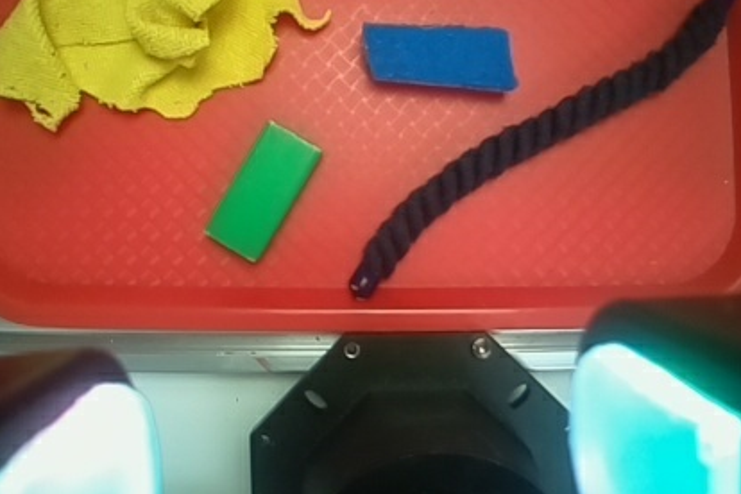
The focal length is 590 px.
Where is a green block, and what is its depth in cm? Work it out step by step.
Location: (269, 181)
Edges: (230, 247), (297, 137)
Span in the image = sqrt((297 - 230)^2 + (247 - 137)^2) = 129 px
Physical span: about 5.9 cm
Distance from the camera = focal length * physical span / span in the image = 590 * 5.9 / 129 = 27.0 cm
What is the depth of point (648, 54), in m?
0.285
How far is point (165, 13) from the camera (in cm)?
25.8
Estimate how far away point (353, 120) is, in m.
0.288
